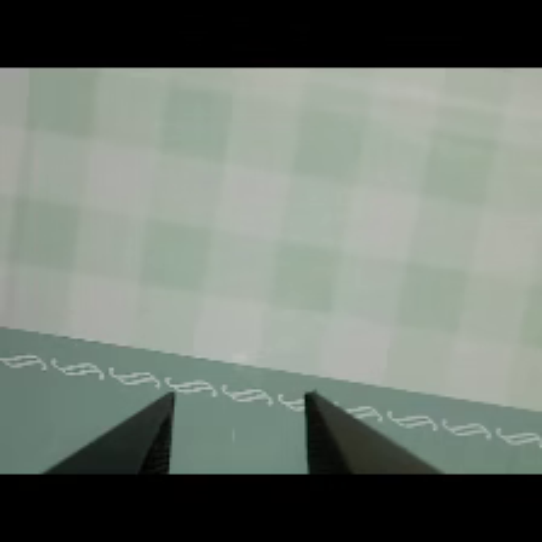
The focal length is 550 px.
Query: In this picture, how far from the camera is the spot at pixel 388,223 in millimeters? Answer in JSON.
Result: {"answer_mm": 346}
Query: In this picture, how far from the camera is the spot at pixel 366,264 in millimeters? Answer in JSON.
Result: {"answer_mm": 348}
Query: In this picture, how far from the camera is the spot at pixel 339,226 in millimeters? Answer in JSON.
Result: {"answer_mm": 347}
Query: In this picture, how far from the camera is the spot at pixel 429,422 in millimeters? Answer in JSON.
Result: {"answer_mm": 352}
